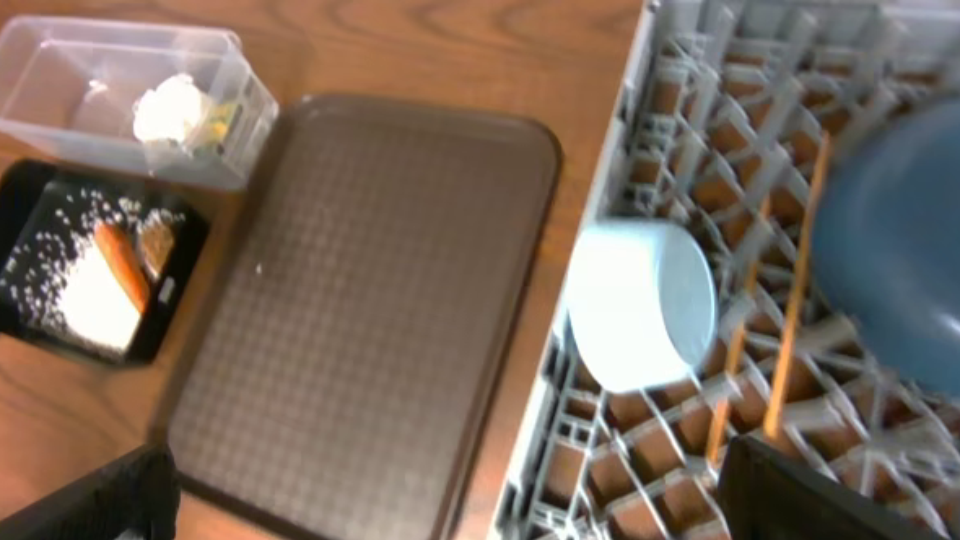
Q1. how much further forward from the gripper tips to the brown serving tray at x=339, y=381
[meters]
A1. 0.319 m

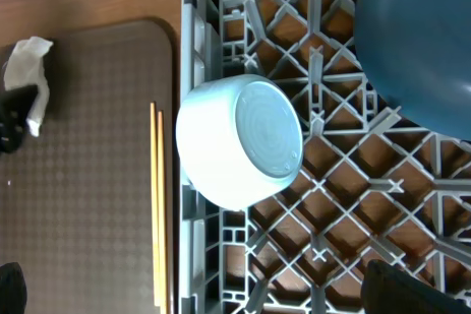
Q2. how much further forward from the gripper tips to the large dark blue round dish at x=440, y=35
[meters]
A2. 0.172 m

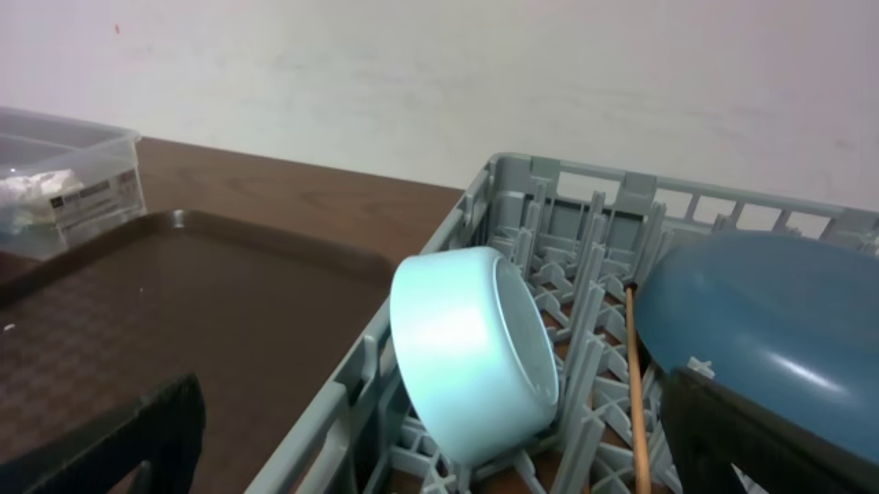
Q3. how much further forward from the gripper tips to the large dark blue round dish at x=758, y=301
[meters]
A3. 0.148 m

